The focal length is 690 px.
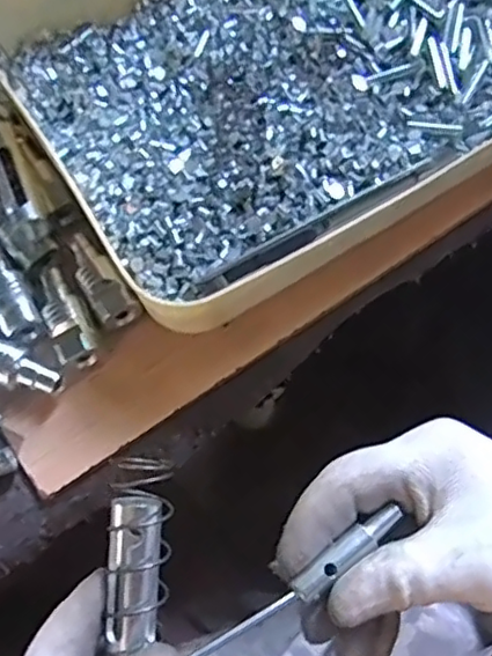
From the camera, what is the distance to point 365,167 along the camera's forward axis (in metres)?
0.33

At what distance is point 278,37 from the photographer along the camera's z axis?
0.40 metres

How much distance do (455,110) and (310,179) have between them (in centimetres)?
8.2

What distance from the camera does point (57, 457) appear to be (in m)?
0.33

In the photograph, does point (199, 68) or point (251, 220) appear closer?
point (251, 220)

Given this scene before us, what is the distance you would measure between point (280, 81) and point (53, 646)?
0.959 feet

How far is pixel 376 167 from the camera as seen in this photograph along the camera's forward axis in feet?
1.08

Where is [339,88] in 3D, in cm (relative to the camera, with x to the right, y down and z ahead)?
(4.9, -12.1, 36.6)

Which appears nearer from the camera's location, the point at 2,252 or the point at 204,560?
the point at 2,252

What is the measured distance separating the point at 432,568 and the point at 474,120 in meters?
0.22

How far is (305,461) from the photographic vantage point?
90.7 centimetres

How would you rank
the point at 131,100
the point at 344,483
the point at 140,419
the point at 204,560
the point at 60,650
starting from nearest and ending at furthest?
the point at 60,650 < the point at 344,483 < the point at 140,419 < the point at 131,100 < the point at 204,560

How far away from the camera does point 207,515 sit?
2.789 feet

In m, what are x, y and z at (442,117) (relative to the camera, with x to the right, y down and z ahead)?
(0.097, -0.102, 0.348)

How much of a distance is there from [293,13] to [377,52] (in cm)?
6.0

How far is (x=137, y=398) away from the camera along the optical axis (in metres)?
0.33

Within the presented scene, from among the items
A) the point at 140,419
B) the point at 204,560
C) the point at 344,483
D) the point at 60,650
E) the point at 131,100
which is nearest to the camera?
the point at 60,650

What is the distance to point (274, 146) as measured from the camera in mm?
348

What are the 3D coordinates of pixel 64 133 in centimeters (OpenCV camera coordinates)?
(-9.4, -10.0, 37.9)

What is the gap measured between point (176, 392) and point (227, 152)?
12.2cm

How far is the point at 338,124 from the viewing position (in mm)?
355

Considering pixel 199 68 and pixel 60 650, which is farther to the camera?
pixel 199 68

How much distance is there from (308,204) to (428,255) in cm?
8.3
